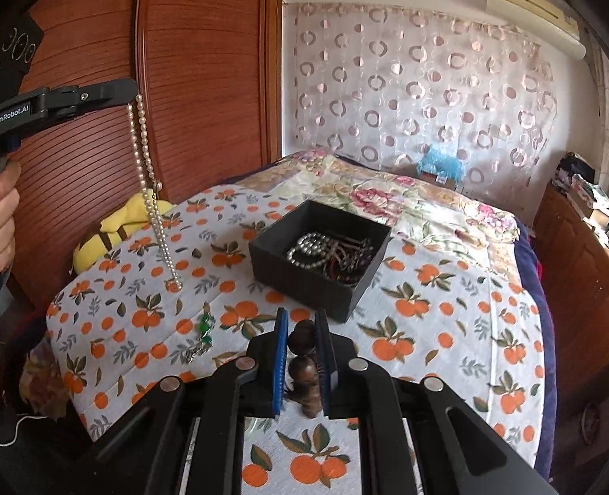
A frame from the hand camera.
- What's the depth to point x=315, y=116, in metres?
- The depth of point x=315, y=116 is 2.009 m.
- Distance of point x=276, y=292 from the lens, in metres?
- The camera is separated from point x=276, y=292 by 0.285 m.
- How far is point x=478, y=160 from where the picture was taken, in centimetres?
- Point x=478, y=160 has a depth from the camera of 149.0 cm.
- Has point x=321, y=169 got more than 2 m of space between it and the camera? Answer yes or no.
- No.
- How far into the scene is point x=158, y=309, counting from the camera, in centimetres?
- Seen from the camera, point x=158, y=309 lies at a depth of 25.4 cm.
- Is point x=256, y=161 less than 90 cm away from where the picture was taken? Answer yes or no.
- No.
